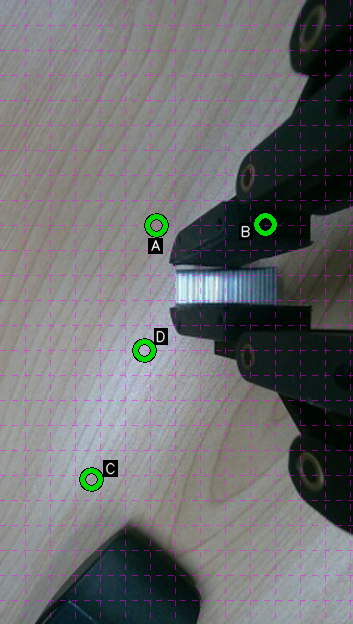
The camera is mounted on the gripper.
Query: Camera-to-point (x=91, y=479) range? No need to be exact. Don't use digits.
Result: one hundred thirty-three millimetres
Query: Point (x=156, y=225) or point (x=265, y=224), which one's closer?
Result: point (x=265, y=224)
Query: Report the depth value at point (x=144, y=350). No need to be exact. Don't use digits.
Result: one hundred twenty-seven millimetres
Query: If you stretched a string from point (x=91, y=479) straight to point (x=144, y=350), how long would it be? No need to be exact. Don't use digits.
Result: fifty-nine millimetres
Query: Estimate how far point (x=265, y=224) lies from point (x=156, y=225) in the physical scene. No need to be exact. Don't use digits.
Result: sixty millimetres
